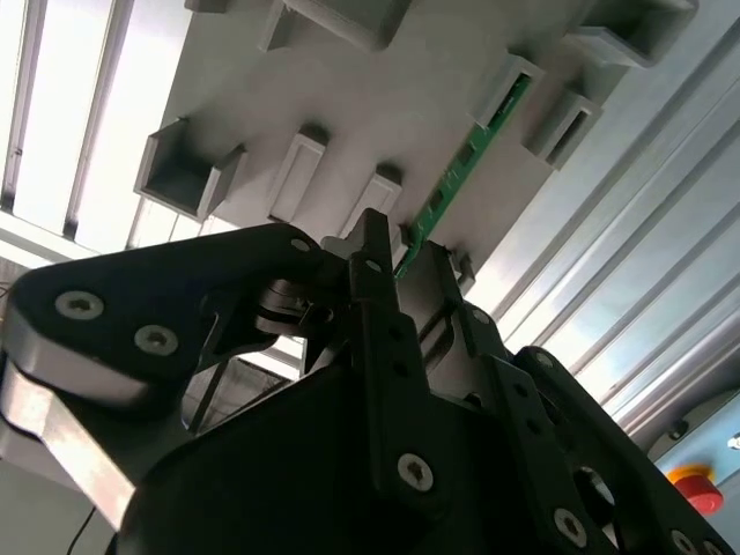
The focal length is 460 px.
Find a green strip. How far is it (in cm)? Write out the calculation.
Location: (481, 138)
Edge pixels: (410, 242), (523, 74)
Size in the image = sqrt((523 - 410)**2 + (242 - 74)**2) = 202 px
Physical size ~ 10.4 cm
Distance from the camera = focal length * physical size / size in the image = 460 * 10.4 / 202 = 23.7 cm
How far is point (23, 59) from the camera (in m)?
0.246
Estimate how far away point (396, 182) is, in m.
0.262
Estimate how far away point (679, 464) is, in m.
0.329
